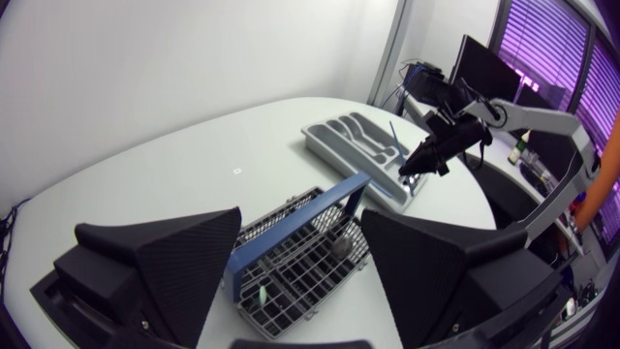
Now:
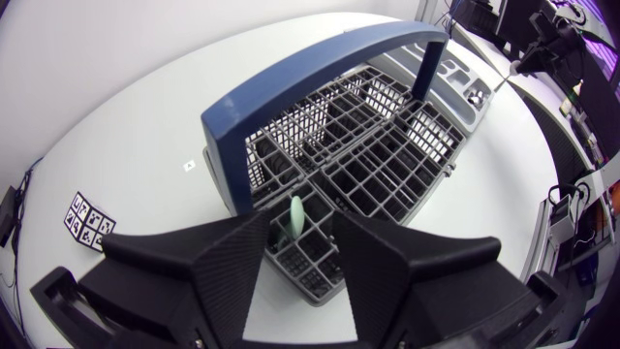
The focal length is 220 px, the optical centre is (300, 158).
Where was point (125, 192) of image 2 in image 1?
hidden
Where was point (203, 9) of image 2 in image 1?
[185, 94]
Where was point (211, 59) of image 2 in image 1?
[190, 145]
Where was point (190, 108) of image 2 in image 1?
[175, 193]
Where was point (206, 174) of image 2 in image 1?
hidden
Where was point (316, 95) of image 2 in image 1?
[276, 210]
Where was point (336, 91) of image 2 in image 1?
[290, 206]
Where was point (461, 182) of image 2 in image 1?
hidden
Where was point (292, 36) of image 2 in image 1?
[257, 127]
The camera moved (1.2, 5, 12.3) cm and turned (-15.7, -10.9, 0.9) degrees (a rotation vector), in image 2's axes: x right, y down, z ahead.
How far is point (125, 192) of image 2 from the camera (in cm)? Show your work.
In image 1: hidden, so can't triangulate
Depth ~ 26.9 cm
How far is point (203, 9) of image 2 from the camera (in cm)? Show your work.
In image 1: (185, 94)
Lens distortion: too large to triangulate
Depth ~ 44.7 cm
